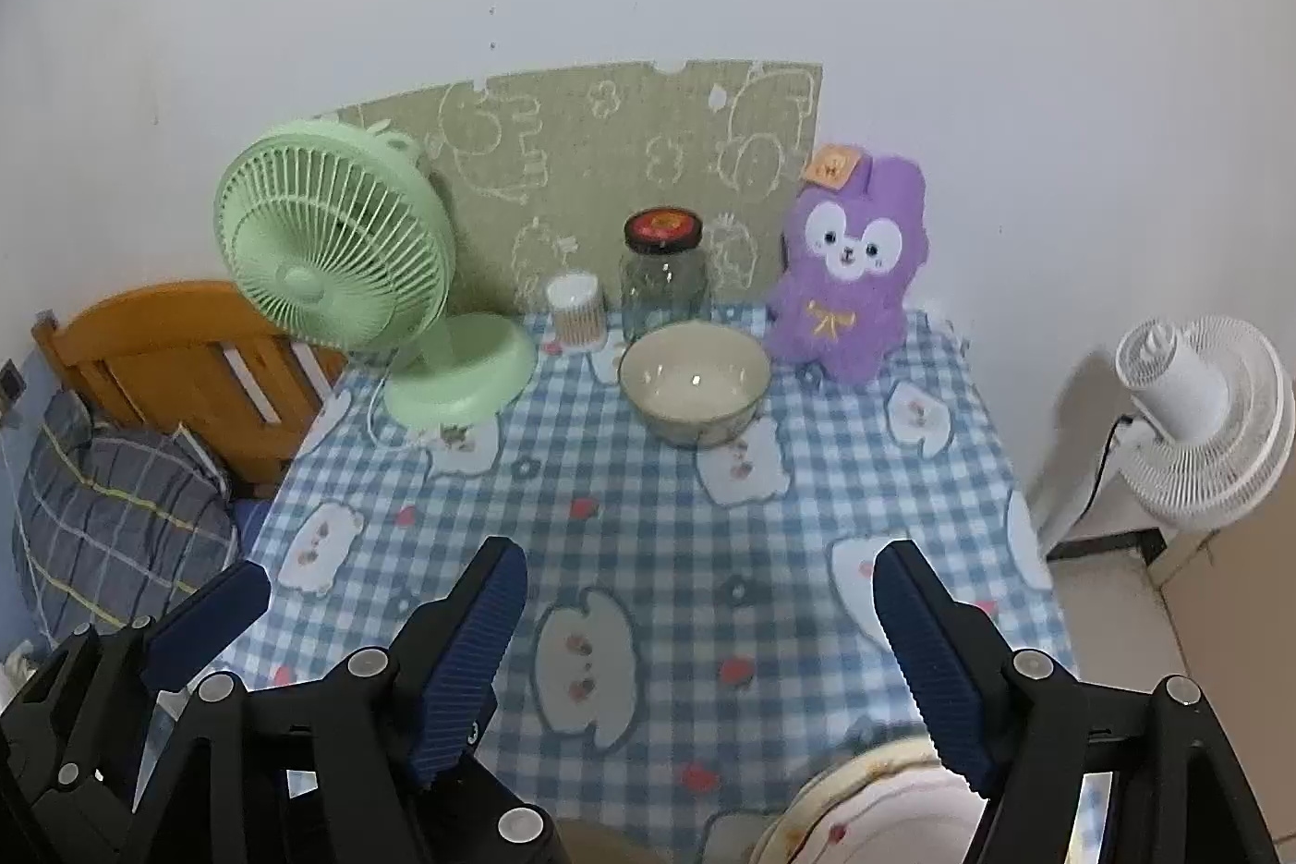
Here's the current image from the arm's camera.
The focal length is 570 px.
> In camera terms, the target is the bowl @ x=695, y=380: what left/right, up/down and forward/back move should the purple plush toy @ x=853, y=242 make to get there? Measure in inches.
left 5.6 / down 4.8 / forward 1.1
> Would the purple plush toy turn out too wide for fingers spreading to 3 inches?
yes
